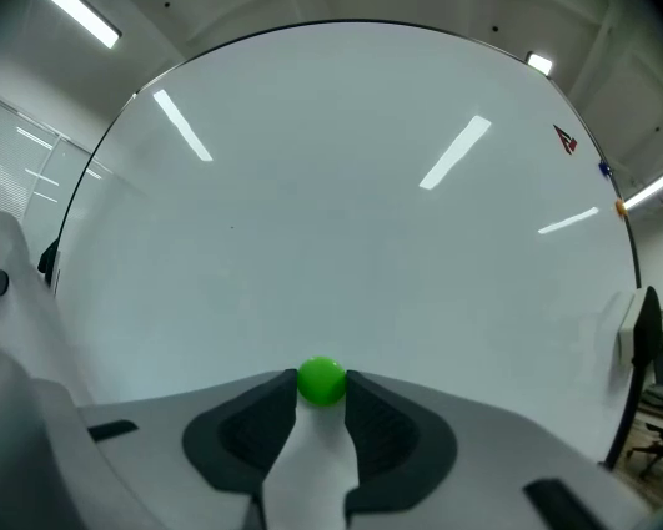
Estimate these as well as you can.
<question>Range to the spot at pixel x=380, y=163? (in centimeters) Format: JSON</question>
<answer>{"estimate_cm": 16.0}</answer>
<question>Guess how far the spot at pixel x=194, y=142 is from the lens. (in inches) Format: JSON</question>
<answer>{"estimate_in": 7.1}</answer>
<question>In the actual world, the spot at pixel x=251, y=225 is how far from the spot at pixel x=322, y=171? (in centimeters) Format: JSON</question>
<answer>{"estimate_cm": 7.7}</answer>
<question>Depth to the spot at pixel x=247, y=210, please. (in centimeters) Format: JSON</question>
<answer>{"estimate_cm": 14.9}</answer>
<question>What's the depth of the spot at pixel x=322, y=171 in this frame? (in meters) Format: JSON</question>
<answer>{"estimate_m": 0.158}</answer>
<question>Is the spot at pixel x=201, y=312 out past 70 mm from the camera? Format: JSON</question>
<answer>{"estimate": true}</answer>
